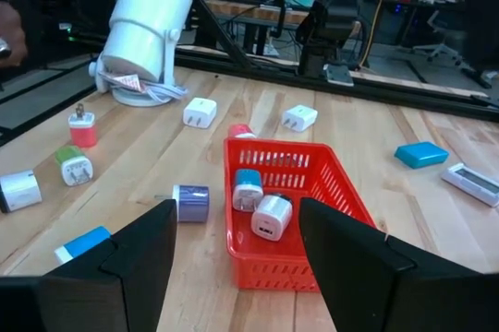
Teleop check — nudging the hand 60 cm forward, would it still be short of the white plug block at (200,110)? Write 1 for yes and 0 for no.
=> 0
How far should the hand move laterally to line up with the light-blue plug block at (419,155)?
=> Right 26.3 cm.
how far left-right is the red basket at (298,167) relative to the hand
=> Right 7.8 cm.
Question for the scene: gripper goes 20 cm ahead in its facing direction — is the light-blue plug block at (419,155) still beyond it? Write 1 for yes and 0 for no.
=> 1
How far forward is the red basket, measured from the fingertips along where the gripper points?
=> 21.0 cm.
How far laterally do the gripper fingers have to travel to be aligned with the white plug block at (200,110)?
=> Left 3.4 cm.
